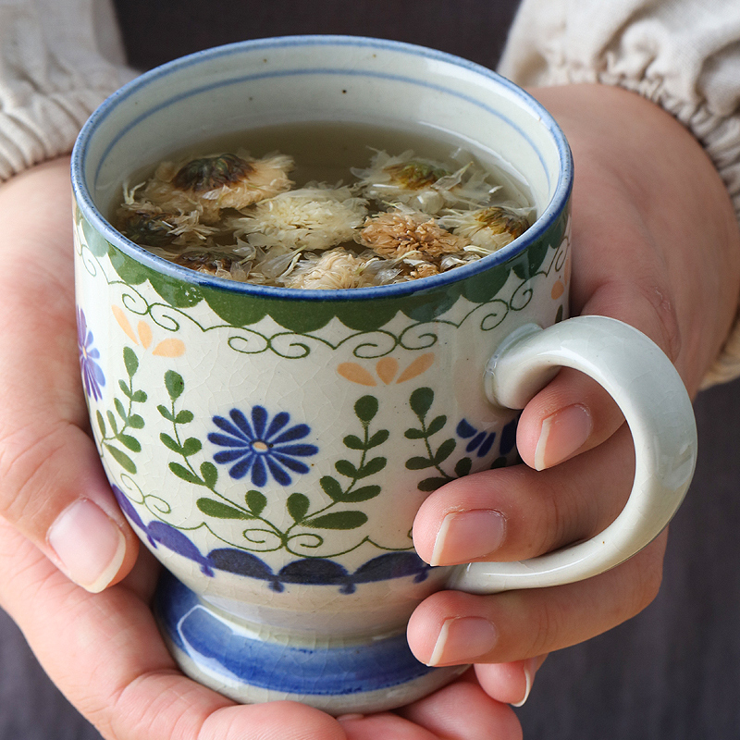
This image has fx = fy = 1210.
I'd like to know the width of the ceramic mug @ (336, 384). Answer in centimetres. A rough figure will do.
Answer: 10 centimetres
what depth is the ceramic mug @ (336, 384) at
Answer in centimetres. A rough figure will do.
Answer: 19 centimetres
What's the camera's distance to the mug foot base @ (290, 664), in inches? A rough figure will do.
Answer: 10 inches
